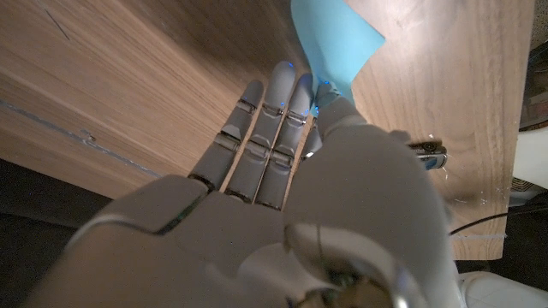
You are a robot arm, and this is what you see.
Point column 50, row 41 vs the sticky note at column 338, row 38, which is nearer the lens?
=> Pretty sure it's the sticky note at column 338, row 38.
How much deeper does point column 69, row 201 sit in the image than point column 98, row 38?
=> My estimate is 11.2 inches.
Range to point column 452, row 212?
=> Close to 13.2 inches.
